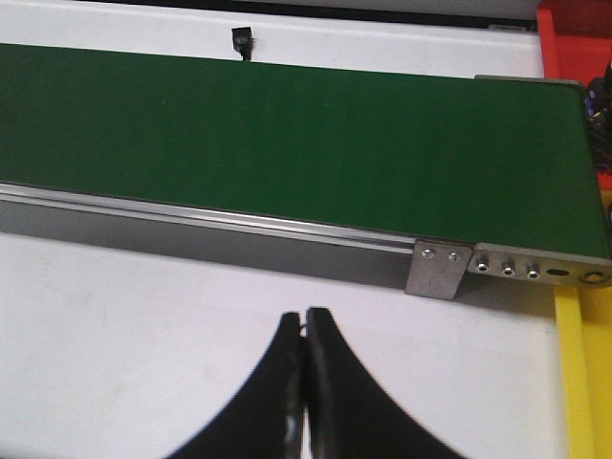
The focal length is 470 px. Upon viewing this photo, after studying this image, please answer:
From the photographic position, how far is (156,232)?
0.340 metres

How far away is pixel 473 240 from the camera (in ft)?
0.915

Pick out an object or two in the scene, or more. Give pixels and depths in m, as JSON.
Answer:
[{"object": "yellow tray", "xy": [585, 374], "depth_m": 0.270}]

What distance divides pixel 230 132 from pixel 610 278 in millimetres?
258

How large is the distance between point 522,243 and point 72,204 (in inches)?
11.57

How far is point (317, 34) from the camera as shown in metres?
0.521

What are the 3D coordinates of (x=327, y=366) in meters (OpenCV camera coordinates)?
(0.004, 0.027, 0.085)

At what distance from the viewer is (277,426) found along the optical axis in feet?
0.223

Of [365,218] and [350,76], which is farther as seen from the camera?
[350,76]

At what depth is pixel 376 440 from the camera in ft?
0.209

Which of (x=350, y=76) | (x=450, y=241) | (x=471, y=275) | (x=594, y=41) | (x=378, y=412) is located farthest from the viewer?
(x=594, y=41)

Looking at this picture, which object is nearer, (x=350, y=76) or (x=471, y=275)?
(x=471, y=275)

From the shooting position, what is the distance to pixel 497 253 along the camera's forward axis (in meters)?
0.274

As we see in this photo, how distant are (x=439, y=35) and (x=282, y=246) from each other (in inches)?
12.69

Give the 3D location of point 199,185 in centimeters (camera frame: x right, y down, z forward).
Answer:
(-7.0, -2.2, 31.6)

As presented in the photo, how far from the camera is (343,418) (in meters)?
0.070

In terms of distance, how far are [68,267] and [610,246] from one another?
1.223 ft

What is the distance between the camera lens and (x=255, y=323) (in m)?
0.333
